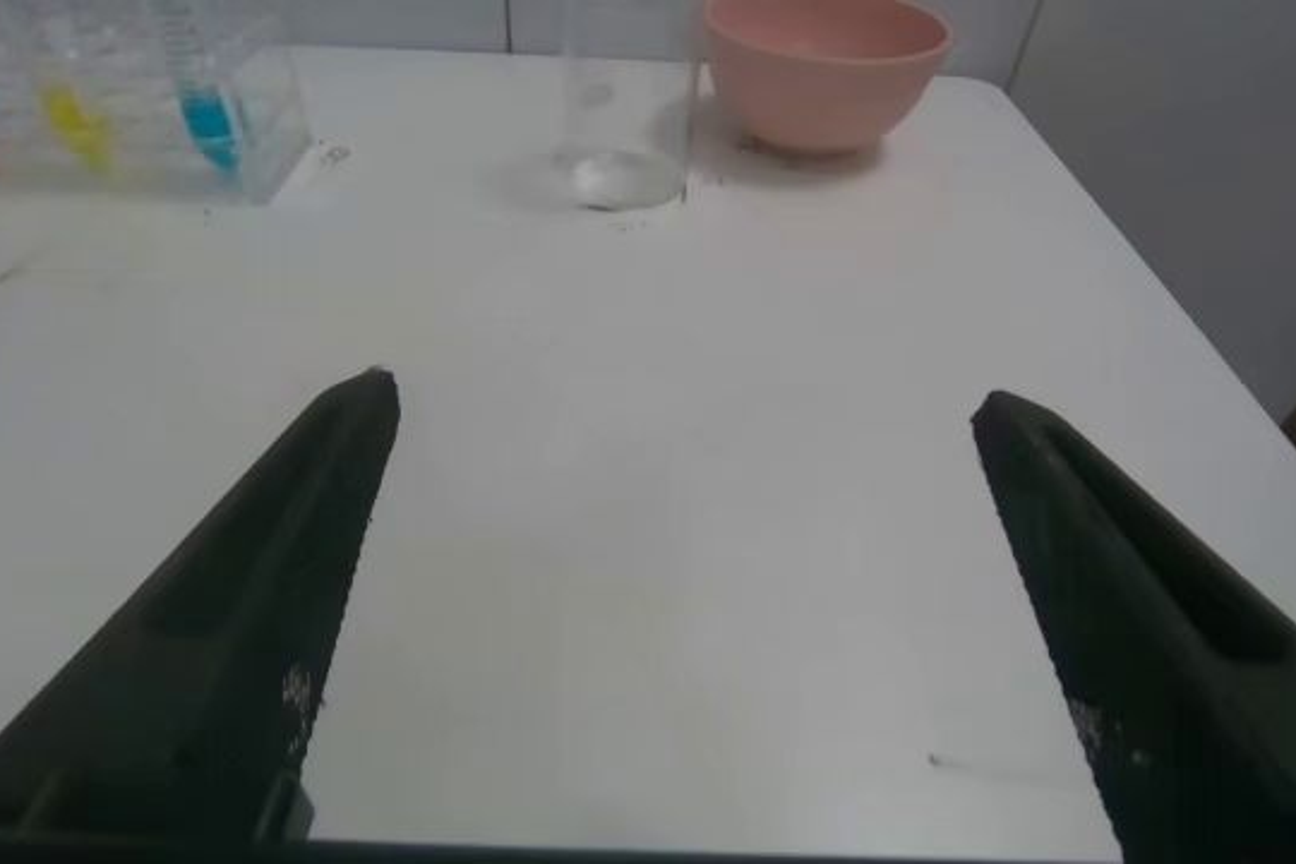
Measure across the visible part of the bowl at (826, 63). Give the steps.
Real span: about 12.4 cm
Edges: (714, 76), (930, 76)
Span in pixels = 930 - 714 = 216 px
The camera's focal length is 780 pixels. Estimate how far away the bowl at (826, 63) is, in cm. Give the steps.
Depth = focal length * real span / span in pixels = 780 * 12.4 / 216 = 44.8 cm
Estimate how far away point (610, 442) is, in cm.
30.7
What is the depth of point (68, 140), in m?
0.417
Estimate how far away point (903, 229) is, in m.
0.437
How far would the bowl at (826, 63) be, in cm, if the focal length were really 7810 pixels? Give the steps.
Depth = focal length * real span / span in pixels = 7810 * 12.4 / 216 = 448.4 cm
